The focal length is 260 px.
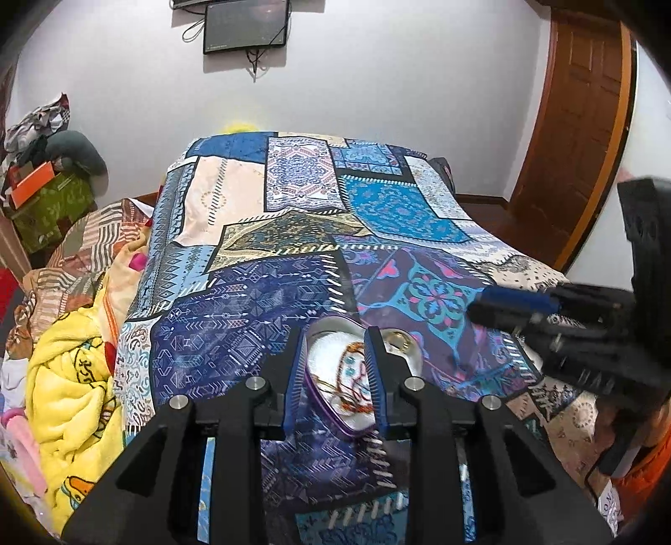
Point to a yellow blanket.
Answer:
[71, 377]

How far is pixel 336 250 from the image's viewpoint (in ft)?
1.008

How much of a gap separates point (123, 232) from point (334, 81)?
3.924 feet

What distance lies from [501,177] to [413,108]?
1090 mm

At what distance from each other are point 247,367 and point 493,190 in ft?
7.647

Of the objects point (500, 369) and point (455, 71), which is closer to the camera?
point (500, 369)

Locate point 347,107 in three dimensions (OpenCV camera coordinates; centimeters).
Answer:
(6.1, -88.9, 120.9)

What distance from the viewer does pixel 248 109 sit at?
3.559ft

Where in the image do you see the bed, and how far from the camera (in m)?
[336,218], 0.441 m

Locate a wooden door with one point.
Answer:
(578, 125)

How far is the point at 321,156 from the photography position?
638 millimetres

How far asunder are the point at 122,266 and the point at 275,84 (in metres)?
1.149

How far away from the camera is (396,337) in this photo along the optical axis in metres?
0.222

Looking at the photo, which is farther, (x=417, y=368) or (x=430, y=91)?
(x=430, y=91)

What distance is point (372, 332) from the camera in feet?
0.372

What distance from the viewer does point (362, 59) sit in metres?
1.016

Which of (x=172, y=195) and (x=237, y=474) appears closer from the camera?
(x=237, y=474)

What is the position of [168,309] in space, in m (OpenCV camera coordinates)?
(-0.191, 0.044, 0.246)

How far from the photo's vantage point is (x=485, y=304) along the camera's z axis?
0.459 ft

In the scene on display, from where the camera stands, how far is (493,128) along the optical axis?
4.733ft
